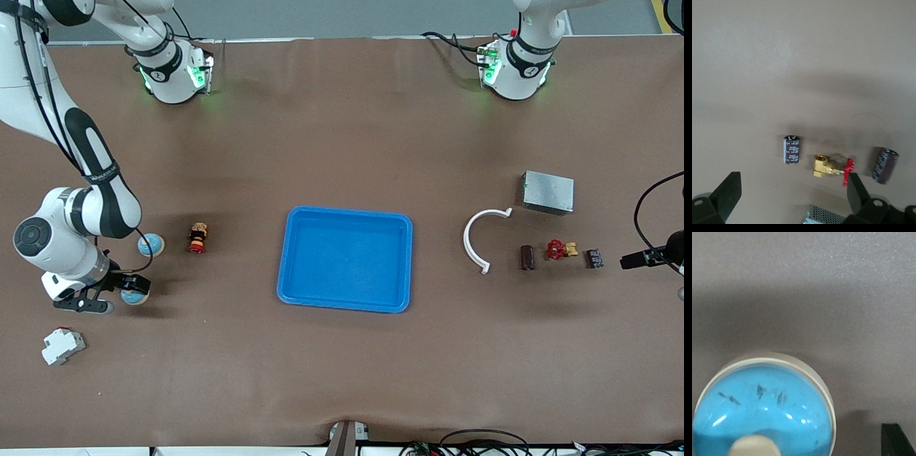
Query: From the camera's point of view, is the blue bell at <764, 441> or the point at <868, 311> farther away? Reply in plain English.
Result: Out of the point at <868, 311> and the blue bell at <764, 441>, the one further from the camera is the point at <868, 311>.
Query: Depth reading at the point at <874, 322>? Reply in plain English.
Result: The point at <874, 322> lies at roughly 16 centimetres from the camera.
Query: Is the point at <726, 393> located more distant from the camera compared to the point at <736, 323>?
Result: Nope
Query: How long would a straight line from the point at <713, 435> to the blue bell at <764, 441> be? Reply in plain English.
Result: The distance of the point at <713, 435> from the blue bell at <764, 441> is about 2 centimetres.
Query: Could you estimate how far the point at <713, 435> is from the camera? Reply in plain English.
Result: As far as I can tell, the point at <713, 435> is 13 centimetres from the camera.
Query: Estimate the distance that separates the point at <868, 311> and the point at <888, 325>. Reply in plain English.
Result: The actual distance between the point at <868, 311> and the point at <888, 325> is close to 1 centimetre.
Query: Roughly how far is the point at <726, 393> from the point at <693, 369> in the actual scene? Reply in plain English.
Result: Going straight from the point at <726, 393> to the point at <693, 369> covers 4 centimetres.
